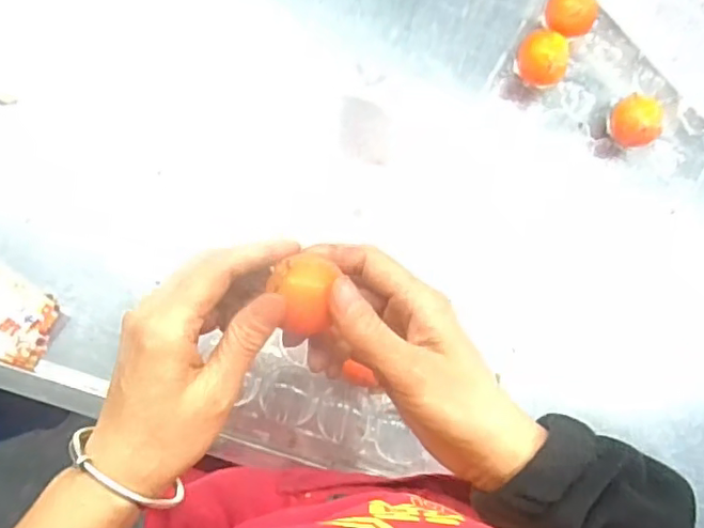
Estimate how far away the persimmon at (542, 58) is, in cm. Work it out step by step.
Edge pixels: (542, 28), (542, 88)
Actual size ≈ 5.0 cm
Apparent size = 88 - 28 = 60 px
Focal length ≈ 650 px
Distance from the camera = focal length * actual size / apparent size = 650 * 5.0 / 60 = 54.2 cm
